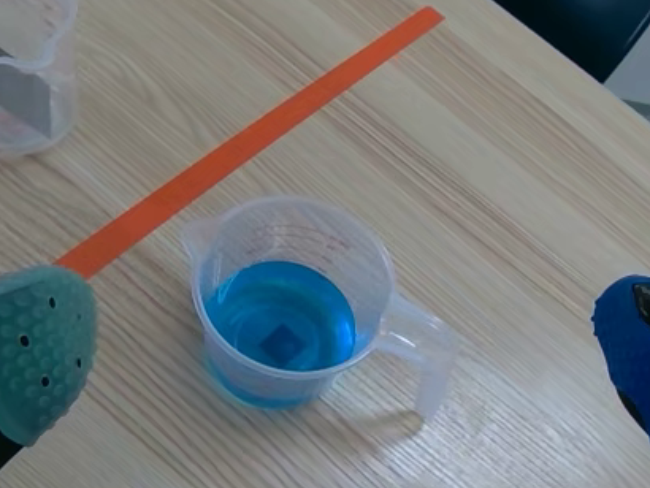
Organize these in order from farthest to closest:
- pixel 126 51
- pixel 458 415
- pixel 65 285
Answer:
pixel 126 51
pixel 458 415
pixel 65 285

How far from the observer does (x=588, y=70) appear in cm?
64.5

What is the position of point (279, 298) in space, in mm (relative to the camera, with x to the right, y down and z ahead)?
(-25, 31, 353)

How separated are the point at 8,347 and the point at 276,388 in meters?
0.21

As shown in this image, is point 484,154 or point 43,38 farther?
point 484,154

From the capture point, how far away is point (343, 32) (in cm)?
50.2

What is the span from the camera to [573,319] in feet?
1.34

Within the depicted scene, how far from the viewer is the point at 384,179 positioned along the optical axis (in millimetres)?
437

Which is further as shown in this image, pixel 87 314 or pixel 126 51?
pixel 126 51

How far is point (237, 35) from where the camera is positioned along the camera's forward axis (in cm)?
47.7

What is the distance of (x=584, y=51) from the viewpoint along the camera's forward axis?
641 mm

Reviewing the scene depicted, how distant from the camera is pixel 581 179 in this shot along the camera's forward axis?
18.78 inches

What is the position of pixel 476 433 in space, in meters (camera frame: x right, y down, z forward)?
(0.090, 0.113, 0.356)

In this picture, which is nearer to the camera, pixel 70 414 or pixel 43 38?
pixel 70 414

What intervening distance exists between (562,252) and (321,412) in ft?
0.71

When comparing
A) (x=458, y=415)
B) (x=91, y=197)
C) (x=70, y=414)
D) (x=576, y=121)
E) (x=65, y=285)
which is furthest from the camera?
(x=576, y=121)

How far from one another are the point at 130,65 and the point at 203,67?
4.7cm

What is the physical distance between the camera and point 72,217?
37.7cm

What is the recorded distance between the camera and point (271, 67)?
46.9cm

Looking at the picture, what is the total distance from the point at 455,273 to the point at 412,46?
0.21 metres

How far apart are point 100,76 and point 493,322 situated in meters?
0.30

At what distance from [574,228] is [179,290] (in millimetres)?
285

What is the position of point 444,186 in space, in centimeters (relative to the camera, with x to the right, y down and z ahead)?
(8.7, -4.2, 44.6)
